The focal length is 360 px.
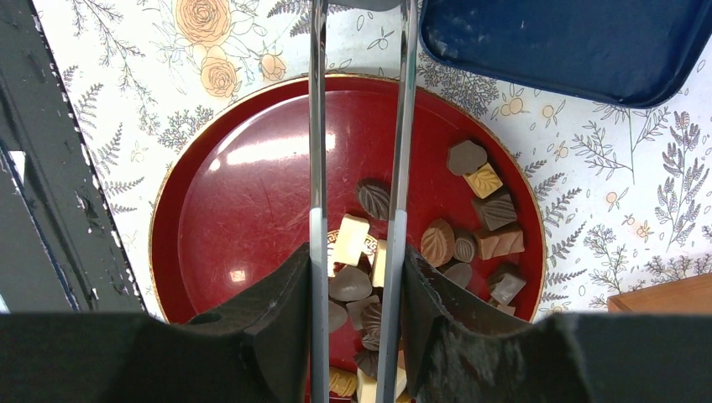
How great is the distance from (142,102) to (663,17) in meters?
0.367

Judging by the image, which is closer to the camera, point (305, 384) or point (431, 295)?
point (431, 295)

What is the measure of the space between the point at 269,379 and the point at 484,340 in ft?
0.141

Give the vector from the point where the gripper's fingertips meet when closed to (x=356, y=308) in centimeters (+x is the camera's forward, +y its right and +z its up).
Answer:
(14.3, -0.2, -6.4)

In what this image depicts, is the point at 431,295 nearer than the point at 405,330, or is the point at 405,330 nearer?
the point at 431,295

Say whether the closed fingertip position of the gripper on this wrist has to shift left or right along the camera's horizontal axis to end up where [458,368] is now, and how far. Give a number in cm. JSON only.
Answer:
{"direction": "right", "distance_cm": 1.6}

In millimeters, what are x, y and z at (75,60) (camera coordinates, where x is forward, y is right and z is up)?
(257, -203, 104)

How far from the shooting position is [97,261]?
306mm

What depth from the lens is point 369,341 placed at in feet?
0.999

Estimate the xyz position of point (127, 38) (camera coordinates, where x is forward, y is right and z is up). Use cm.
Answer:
(25.2, -16.3, 11.7)

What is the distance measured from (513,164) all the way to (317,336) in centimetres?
18.9

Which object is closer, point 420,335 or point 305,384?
point 420,335

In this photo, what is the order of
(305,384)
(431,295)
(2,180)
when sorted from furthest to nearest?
(2,180) > (305,384) > (431,295)

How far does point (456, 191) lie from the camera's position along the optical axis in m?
0.277

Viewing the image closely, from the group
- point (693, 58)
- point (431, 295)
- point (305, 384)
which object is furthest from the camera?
point (693, 58)

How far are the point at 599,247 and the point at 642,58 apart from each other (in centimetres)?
14.3

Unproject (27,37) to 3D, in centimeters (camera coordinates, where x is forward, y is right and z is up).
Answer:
(25.3, -23.3, 11.8)

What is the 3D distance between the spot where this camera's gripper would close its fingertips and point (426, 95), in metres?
0.134

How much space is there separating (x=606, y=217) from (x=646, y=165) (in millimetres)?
47

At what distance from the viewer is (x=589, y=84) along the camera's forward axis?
0.831 feet

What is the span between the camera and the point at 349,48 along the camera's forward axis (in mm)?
251

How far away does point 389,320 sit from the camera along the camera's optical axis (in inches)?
4.65

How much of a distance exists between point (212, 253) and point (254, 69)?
150 millimetres

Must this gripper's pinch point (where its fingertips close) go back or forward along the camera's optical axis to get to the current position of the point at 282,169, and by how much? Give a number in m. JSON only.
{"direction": "forward", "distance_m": 0.125}

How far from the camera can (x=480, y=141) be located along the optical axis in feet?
0.833

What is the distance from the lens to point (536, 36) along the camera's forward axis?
244 millimetres

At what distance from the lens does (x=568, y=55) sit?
24.8 centimetres
